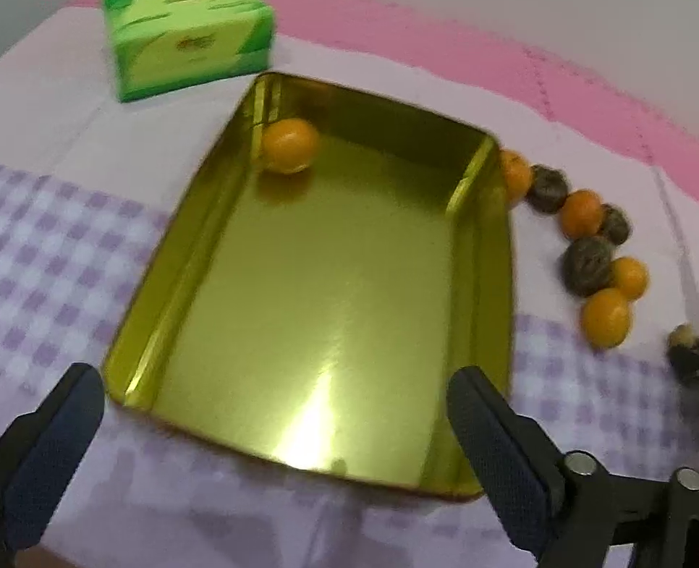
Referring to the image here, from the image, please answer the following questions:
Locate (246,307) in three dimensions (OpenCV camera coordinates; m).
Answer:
(-0.056, 0.013, 0.238)

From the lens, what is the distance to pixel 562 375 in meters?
0.25

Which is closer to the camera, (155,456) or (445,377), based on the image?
(155,456)

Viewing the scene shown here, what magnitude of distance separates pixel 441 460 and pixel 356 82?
0.31 metres

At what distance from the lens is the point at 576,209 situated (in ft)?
1.00

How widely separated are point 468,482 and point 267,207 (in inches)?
7.82

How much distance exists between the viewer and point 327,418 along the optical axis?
21.9 centimetres

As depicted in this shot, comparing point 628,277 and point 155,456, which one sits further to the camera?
point 628,277

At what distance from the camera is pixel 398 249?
280 millimetres

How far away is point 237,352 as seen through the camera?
0.23 metres

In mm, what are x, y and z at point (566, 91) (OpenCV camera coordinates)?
(268, -216, 450)

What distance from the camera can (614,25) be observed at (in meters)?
0.42

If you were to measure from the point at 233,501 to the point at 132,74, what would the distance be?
29.9cm

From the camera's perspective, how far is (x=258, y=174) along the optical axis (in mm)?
286

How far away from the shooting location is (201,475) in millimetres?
191

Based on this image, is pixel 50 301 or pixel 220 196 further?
pixel 220 196

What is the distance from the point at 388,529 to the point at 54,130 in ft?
1.14
